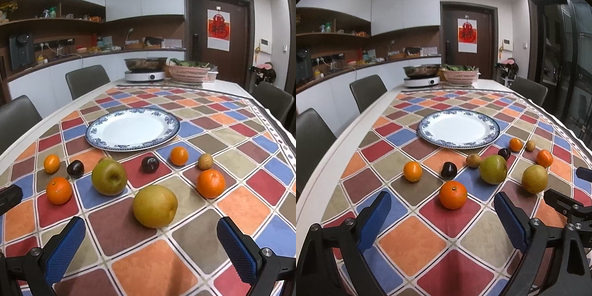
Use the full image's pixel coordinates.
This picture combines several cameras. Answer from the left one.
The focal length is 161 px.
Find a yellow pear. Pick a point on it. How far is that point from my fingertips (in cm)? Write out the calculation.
Where the fingertips would meet: at (152, 214), depth ≈ 12.9 cm
Yellow pear: at (155, 206), depth ≈ 15.7 cm
Ahead = object depth − fingertip depth = 15.7 − 12.9 = 2.8 cm
Right of the fingertips ≈ 0.3 cm
Down from the fingertips ≈ -0.1 cm
Total distance = √(ahead² + right² + down²) = √(2.8² + 0.3² + (-0.1)²) = 2.8 cm
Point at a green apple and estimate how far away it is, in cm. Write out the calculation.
Pixel: (110, 178)
Opposite edges: (94, 167), (124, 188)
Span in pixels = √((124 − 94)² + (188 − 167)²) = 37 px
True span ≈ 4.9 cm
Distance from the camera = focal length × true span ÷ span in pixels = 161 × 4.9 ÷ 37 = 21.3 cm
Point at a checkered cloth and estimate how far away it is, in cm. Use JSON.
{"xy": [154, 274], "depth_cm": 13.7}
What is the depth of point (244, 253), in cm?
6.6
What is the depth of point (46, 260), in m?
0.056
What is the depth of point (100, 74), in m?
0.950
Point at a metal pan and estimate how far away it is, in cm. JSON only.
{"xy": [145, 67], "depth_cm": 74.3}
